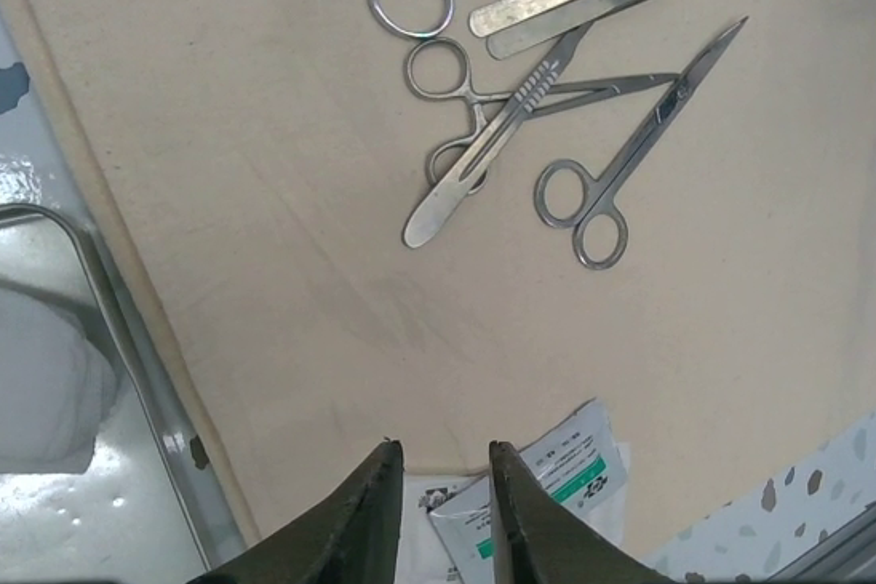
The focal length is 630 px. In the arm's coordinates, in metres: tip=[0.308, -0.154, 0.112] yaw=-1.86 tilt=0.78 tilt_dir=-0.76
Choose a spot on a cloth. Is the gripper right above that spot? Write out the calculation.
Cloth: at (35, 383)
Where the gripper would land: (352, 370)
Offset right in the picture ≈ -0.097 m
Offset up in the picture ≈ 0.007 m (measured in the arm's xy plane; from this camera angle, the point appears below the landing spot)
Picture right, in the arm's axes = (cos(yaw), sin(yaw)) = (cos(-1.86), sin(-1.86)) = (-0.285, -0.958)
Picture up, in the arm's axes = (-sin(yaw), cos(yaw)) = (0.958, -0.285)
Move = offset right * picture right + offset up * picture up = -0.097 * (-0.285, -0.958) + 0.007 * (0.958, -0.285) = (0.034, 0.091) m
New position = tip + move = (0.308, -0.154) + (0.034, 0.091) = (0.342, -0.063) m
Distance to move = sqrt(0.034^2 + 0.091^2) = 0.097 m
Lined up (within 0.02 m)? 0.097 >= 0.02, so no
